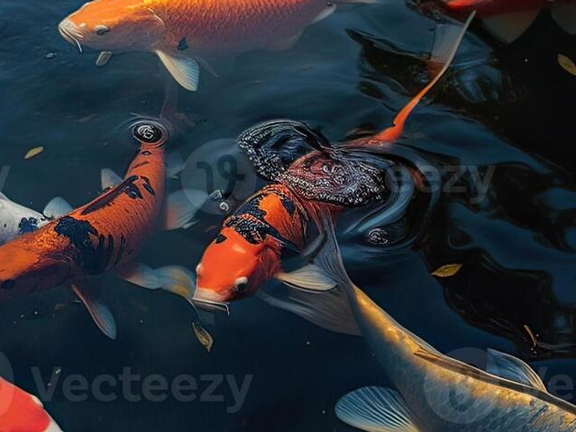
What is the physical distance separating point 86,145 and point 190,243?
0.85 meters

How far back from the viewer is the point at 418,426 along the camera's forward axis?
362 cm

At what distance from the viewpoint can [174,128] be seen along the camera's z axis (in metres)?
4.69

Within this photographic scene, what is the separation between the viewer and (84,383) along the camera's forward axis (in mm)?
3699

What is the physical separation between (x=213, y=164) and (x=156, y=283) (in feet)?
2.61

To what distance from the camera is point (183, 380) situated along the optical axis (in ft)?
12.4

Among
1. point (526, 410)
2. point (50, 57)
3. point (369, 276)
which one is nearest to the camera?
point (526, 410)

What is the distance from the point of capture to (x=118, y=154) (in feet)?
14.9

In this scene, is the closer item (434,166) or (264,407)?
(264,407)

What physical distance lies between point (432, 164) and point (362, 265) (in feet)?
2.50

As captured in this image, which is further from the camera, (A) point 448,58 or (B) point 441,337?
(A) point 448,58

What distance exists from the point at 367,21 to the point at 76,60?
5.65 feet

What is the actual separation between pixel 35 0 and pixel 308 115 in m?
1.91

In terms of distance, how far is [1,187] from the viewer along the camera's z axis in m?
4.38

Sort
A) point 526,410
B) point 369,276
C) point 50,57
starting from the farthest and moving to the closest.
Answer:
point 50,57
point 369,276
point 526,410

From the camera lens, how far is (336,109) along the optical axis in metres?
4.90

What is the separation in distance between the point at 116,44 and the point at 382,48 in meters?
1.50

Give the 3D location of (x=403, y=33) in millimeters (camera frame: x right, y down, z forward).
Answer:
(651, -1050, 5457)

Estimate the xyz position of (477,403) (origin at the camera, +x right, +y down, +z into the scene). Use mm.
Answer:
(680, 682, 3516)

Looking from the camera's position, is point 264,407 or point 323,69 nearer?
point 264,407

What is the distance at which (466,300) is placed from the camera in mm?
4109

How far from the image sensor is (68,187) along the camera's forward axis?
439cm

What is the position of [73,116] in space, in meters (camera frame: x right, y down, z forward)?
(-1.13, -0.52, 4.77)
